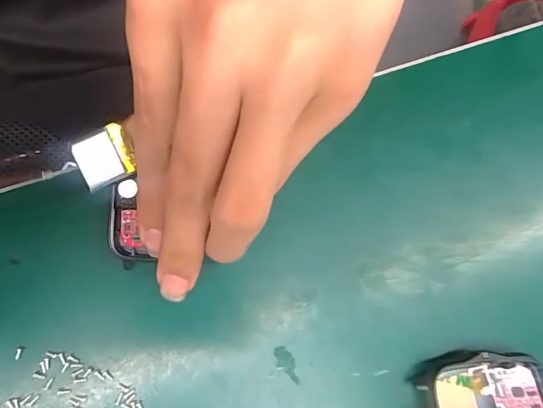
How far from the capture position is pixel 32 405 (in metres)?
0.142

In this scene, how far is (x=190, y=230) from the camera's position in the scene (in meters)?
0.129

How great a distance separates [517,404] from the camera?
15.4 centimetres

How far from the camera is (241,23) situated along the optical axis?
0.097m

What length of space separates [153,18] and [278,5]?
3.2cm

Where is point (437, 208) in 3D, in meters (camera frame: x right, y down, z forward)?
(0.067, 0.001, 0.177)

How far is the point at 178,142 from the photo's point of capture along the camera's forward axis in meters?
0.117

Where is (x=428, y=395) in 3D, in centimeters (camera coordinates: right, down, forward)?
(5.5, 6.8, 15.2)

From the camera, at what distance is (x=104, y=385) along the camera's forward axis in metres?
0.147

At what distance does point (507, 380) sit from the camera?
15.6 cm

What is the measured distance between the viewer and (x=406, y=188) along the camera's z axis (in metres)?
0.179

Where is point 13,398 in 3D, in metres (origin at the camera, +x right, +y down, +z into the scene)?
(-0.095, 0.070, 0.142)

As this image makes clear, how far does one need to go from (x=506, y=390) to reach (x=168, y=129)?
0.150 m

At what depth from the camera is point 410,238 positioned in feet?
0.569
